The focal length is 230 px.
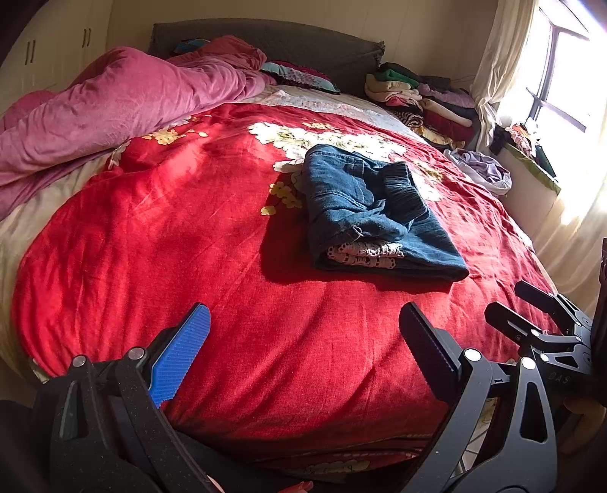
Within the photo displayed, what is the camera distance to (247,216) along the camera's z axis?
0.760 feet

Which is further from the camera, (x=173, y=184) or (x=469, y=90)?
(x=469, y=90)

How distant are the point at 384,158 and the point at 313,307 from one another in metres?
0.385

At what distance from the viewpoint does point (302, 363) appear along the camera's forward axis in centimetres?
14.9

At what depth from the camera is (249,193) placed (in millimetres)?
257

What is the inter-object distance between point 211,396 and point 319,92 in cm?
165.1

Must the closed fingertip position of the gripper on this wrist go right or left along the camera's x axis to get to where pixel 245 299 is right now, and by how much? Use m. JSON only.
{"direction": "left", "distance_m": 0.044}

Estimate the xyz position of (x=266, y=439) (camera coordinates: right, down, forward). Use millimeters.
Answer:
(-25, 133, 115)

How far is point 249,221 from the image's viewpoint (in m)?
0.227

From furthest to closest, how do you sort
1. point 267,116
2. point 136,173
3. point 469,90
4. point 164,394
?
point 469,90
point 267,116
point 136,173
point 164,394

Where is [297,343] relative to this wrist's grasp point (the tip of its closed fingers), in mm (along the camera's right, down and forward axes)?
(-4, 39, 28)

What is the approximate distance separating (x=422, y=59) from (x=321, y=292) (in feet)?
8.490

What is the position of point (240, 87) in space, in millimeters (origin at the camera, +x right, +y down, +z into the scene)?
(-245, -605, 747)

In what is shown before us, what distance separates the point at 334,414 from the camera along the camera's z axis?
130 millimetres

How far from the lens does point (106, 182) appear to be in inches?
8.07

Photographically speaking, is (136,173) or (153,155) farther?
(153,155)

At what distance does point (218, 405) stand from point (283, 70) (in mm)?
1816

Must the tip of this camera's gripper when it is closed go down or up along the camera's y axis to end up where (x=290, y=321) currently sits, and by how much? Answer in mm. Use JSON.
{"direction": "down", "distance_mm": 25}

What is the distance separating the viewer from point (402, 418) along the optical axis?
132 millimetres

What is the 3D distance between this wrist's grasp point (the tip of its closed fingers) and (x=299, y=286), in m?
0.059

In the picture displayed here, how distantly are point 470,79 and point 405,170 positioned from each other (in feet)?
7.360

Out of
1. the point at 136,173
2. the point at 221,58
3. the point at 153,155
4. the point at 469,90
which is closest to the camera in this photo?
the point at 136,173

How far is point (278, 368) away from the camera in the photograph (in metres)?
0.144

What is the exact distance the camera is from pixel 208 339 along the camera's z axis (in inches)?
5.76

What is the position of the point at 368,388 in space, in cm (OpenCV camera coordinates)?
(4.9, 10.9, 14.5)

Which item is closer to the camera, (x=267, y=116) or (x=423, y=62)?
(x=267, y=116)

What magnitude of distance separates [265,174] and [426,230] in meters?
0.218
